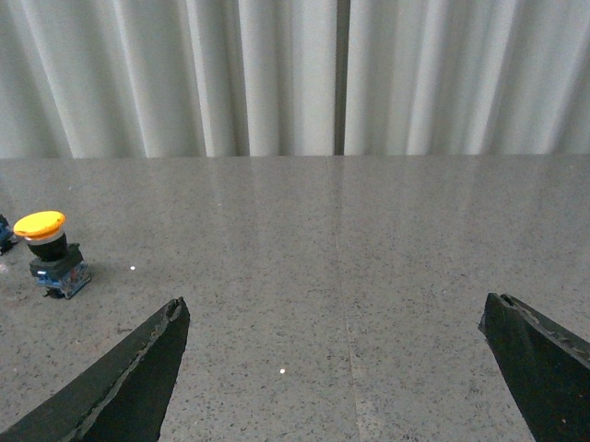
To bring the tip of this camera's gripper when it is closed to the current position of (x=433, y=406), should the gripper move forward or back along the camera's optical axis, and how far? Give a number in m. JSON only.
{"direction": "forward", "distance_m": 0.149}

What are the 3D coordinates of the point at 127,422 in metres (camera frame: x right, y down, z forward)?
(-0.033, 0.038, 0.071)

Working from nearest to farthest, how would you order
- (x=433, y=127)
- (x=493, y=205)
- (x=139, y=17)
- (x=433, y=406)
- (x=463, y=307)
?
(x=433, y=406)
(x=463, y=307)
(x=493, y=205)
(x=139, y=17)
(x=433, y=127)

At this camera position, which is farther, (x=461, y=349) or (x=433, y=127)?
(x=433, y=127)

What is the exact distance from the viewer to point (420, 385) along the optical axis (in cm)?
26.4

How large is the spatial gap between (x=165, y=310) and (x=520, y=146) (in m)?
0.790

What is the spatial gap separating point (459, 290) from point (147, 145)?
1.956ft

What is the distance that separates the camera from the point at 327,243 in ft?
1.401

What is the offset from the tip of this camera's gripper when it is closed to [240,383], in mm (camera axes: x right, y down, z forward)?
(-48, 93, 166)

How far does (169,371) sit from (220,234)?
364 mm

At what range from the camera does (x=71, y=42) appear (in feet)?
2.017

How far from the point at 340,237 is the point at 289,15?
39.8 centimetres

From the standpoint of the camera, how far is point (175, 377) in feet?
0.300

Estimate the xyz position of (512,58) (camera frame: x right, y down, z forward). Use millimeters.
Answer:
(366, -283, 614)

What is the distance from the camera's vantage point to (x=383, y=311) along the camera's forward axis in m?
0.328

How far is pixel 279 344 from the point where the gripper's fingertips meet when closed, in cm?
21.1

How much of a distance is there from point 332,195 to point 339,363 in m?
0.296

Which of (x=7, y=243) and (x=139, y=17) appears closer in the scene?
(x=7, y=243)

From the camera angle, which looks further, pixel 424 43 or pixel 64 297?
pixel 424 43

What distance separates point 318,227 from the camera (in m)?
0.457

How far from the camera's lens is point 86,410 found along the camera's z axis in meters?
0.061

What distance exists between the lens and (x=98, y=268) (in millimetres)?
389

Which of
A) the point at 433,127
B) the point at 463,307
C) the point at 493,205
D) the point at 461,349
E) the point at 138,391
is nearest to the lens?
the point at 138,391

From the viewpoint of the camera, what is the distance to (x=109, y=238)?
442 mm

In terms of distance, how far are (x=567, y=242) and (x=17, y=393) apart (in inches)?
21.64

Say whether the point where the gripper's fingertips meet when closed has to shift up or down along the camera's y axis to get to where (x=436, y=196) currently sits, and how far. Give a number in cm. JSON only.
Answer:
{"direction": "up", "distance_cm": 6.4}

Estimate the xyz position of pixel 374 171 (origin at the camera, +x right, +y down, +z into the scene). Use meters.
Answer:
(0.133, -0.090, 0.615)
